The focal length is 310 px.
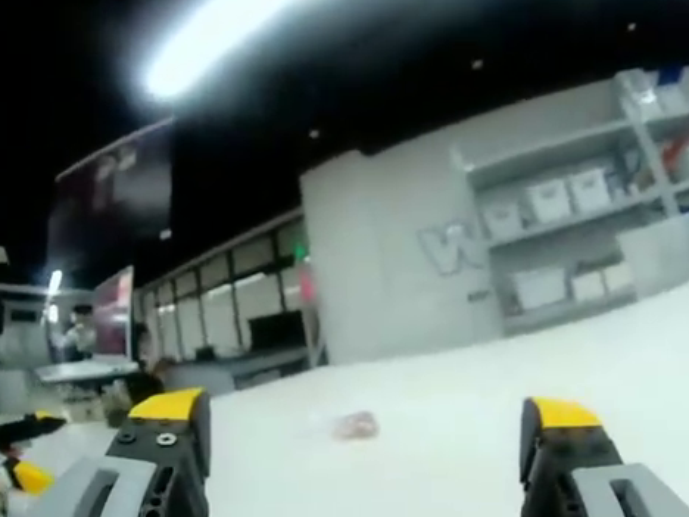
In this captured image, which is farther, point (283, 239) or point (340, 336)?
point (283, 239)

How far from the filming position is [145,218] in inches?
27.05

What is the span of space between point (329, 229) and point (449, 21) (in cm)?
256.4

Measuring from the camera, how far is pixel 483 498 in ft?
0.604

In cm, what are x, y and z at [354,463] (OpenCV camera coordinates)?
(0.9, 25.3, 32.7)

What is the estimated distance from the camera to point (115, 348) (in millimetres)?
637

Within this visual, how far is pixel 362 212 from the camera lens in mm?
3443

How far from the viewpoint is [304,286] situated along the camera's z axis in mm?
3654

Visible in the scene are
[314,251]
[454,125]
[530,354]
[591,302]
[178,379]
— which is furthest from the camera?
[314,251]

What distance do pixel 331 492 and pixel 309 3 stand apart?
8.347 ft

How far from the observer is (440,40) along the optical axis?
2.091 metres

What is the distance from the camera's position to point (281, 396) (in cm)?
80.7

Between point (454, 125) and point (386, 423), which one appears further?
point (454, 125)

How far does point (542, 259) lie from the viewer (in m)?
2.463

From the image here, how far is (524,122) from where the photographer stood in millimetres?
2615

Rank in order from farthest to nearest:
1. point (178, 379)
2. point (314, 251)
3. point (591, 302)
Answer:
point (314, 251)
point (178, 379)
point (591, 302)

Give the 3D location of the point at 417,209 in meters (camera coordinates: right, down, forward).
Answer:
(0.774, -0.517, 3.242)

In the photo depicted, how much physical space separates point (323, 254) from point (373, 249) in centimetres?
64.1

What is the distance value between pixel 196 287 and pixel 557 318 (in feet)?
16.956

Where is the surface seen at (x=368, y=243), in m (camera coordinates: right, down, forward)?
(0.262, -0.158, 3.368)

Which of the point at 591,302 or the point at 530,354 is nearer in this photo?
the point at 530,354

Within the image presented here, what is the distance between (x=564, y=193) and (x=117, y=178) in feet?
8.457

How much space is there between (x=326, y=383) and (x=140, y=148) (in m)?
0.904
